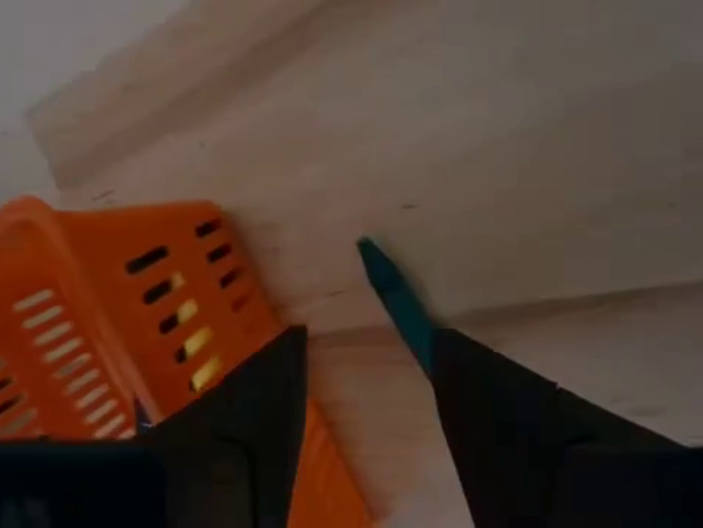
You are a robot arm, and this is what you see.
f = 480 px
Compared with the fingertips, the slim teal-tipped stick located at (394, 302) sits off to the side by 0.006 meters to the right.
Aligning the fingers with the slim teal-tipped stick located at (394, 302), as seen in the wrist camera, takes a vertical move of 0.005 meters up.
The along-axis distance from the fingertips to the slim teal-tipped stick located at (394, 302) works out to 0.016 meters.
